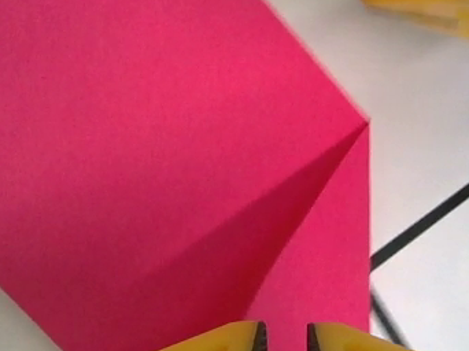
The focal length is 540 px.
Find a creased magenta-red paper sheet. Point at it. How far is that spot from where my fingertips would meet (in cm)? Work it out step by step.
Where the fingertips would meet: pixel (288, 347), depth ≈ 9.4 cm
Creased magenta-red paper sheet: pixel (82, 91), depth ≈ 14.8 cm
Ahead = object depth − fingertip depth = 14.8 − 9.4 = 5.4 cm
Right of the fingertips ≈ -5.5 cm
Down from the fingertips ≈ -5.0 cm
Distance = √(ahead² + right² + down²) = √(5.4² + (-5.5)² + (-5.0)²) = 9.2 cm
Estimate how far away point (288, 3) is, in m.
0.179
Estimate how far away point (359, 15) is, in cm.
18.7
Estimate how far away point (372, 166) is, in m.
0.172
